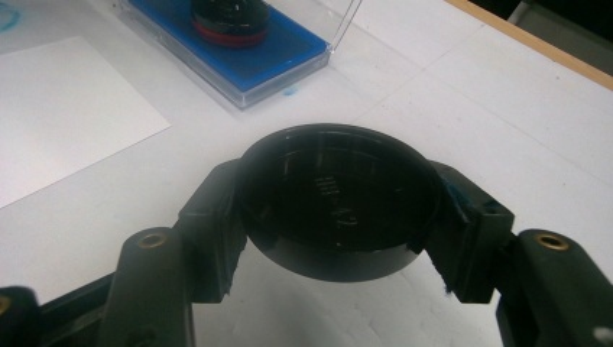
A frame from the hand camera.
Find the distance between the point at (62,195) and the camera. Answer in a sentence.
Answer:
Along the camera's viewing axis, the point at (62,195) is 14 cm out.
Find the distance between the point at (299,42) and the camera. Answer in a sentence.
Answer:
Along the camera's viewing axis, the point at (299,42) is 23 cm out.
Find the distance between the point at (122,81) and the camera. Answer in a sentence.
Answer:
Along the camera's viewing axis, the point at (122,81) is 19 cm out.
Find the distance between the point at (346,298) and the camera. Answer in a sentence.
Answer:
Along the camera's viewing axis, the point at (346,298) is 14 cm out.
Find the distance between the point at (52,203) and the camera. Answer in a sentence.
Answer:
Along the camera's viewing axis, the point at (52,203) is 14 cm out.
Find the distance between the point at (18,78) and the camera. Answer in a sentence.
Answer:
Along the camera's viewing axis, the point at (18,78) is 18 cm out.
